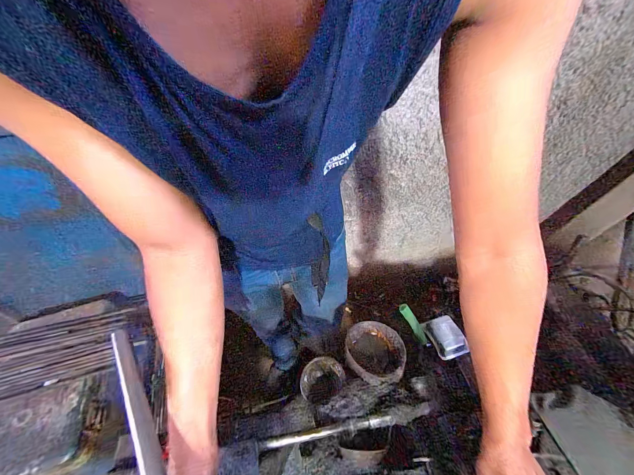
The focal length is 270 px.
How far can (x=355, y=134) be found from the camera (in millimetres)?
267

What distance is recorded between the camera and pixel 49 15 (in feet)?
0.556

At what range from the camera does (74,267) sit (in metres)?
0.999

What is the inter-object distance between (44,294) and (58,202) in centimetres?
43.1

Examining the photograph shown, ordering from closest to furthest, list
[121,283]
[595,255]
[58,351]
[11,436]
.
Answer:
[11,436] < [58,351] < [121,283] < [595,255]

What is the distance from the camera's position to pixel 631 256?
3.721ft

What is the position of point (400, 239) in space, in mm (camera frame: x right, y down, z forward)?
(367, 11, 1177)

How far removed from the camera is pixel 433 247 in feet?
4.162

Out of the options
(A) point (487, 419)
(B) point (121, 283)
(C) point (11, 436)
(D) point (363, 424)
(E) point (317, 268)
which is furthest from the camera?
(B) point (121, 283)

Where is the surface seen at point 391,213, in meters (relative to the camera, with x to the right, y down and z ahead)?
(0.290, -0.092, 1.047)

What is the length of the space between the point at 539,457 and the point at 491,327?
0.192 metres

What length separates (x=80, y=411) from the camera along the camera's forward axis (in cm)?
72.5

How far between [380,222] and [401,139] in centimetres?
34.8

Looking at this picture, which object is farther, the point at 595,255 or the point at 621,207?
the point at 595,255

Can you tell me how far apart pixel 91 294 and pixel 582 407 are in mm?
1341

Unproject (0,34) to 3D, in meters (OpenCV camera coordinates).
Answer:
(-0.184, -0.118, 0.156)

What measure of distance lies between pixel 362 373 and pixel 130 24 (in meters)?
0.543

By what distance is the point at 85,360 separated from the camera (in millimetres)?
829

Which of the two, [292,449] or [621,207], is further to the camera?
[621,207]

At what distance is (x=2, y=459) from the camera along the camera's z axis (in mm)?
661

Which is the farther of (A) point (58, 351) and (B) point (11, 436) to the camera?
(A) point (58, 351)

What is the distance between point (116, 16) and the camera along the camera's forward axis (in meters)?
0.190

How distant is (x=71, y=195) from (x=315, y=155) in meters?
0.882
